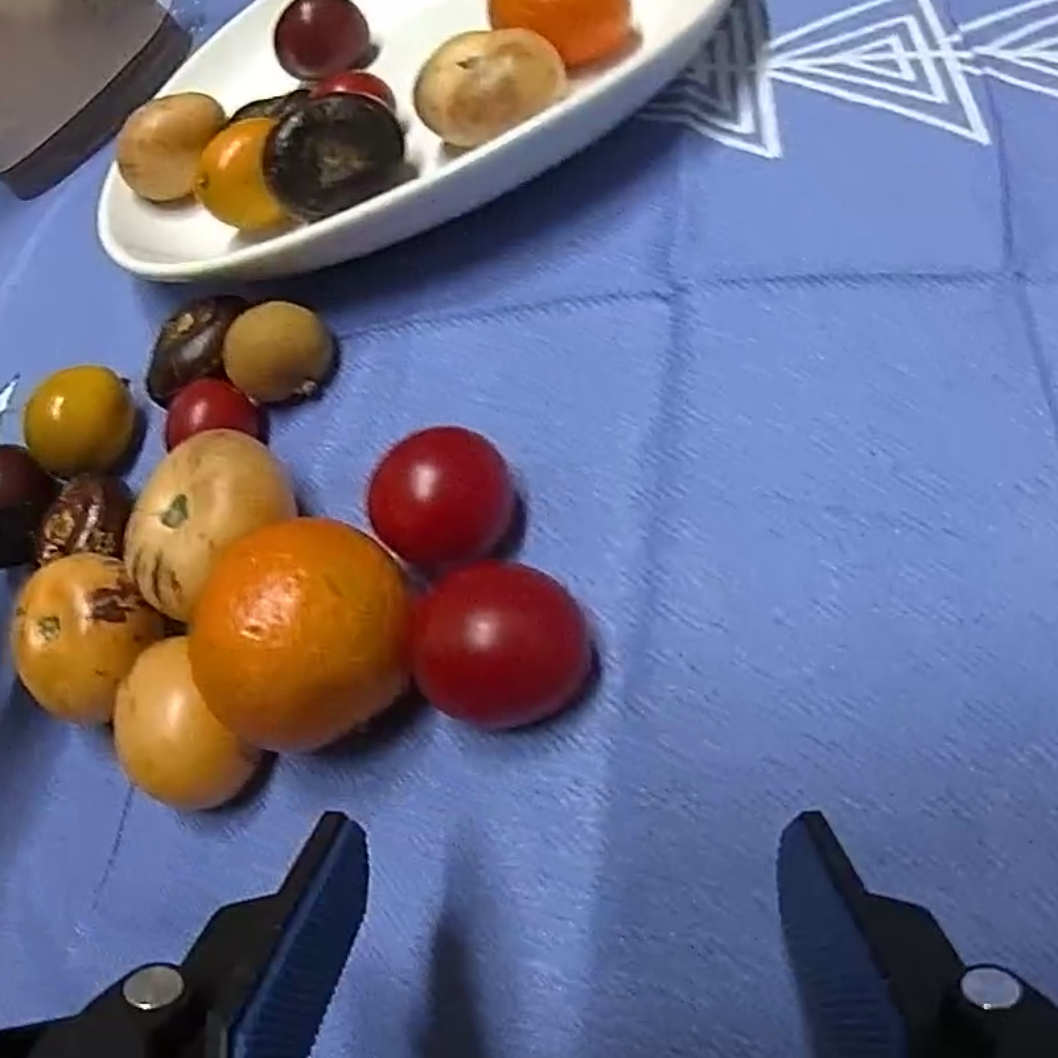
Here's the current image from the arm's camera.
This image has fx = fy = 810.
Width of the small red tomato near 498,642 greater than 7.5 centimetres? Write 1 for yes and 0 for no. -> 0
